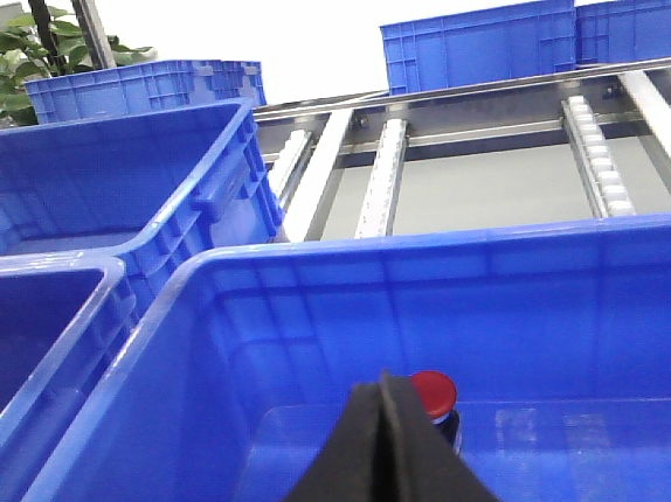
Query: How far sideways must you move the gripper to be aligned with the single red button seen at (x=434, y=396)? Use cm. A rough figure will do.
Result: Lining my fingers up with the single red button seen at (x=434, y=396) takes a sideways move of 4 cm to the right.
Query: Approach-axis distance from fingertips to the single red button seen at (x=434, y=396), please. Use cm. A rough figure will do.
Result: The axial distance from the jaws to the single red button seen at (x=434, y=396) is 23 cm.
